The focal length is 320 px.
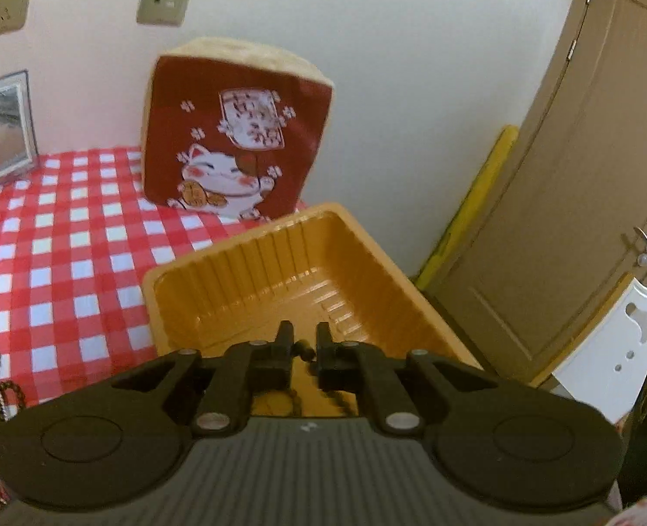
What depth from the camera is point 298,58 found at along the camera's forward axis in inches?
16.70

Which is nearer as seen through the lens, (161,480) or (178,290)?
(161,480)

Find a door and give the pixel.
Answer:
(577, 191)

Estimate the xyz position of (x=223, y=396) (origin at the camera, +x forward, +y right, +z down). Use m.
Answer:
(0.069, -0.023, 0.031)

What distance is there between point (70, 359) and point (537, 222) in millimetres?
1594

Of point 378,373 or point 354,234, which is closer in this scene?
point 378,373

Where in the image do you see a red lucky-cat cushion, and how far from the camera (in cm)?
[234,135], 38.2 cm

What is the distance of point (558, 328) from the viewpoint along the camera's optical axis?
121.4 centimetres

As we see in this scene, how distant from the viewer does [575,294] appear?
1.132 m

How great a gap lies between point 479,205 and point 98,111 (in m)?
1.525

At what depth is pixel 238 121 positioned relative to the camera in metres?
0.372

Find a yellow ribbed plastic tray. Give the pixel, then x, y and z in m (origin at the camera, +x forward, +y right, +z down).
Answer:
(300,269), at (0.346, -0.025, 0.007)

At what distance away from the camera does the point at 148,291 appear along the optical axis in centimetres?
25.5

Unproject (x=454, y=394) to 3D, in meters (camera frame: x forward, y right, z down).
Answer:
(0.068, 0.031, 0.031)

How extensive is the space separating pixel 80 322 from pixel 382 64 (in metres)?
0.817

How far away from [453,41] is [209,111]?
32.00 inches

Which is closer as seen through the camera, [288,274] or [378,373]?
[378,373]

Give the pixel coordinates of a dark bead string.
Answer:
[304,349]

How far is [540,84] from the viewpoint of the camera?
3.699 feet

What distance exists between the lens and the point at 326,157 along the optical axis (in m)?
0.834

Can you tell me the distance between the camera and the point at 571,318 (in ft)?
3.799
